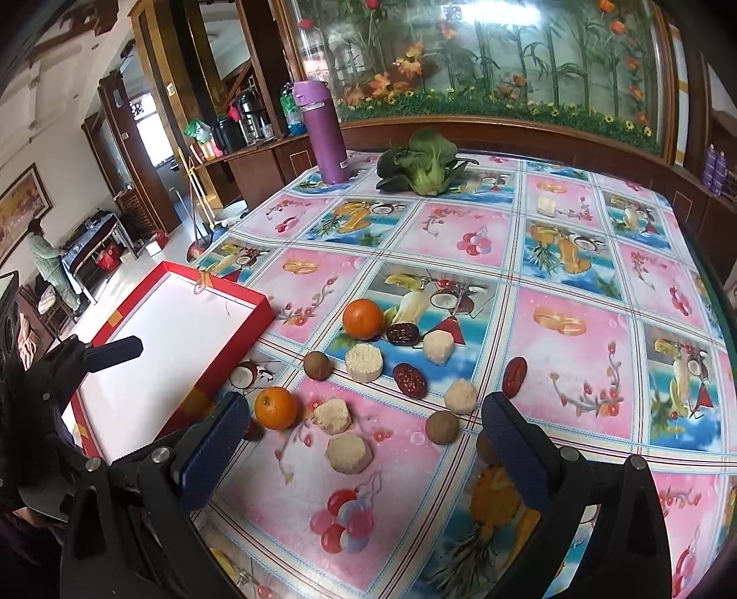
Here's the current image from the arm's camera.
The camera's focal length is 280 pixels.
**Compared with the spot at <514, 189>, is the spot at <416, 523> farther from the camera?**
no

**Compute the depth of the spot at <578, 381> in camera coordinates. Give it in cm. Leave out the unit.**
16.6

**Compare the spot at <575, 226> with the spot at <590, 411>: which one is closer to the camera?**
spot at <590, 411>

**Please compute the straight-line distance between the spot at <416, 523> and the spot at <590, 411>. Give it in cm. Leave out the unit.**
14.4

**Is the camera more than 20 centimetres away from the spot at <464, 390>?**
no

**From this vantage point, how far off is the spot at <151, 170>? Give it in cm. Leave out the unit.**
244.0

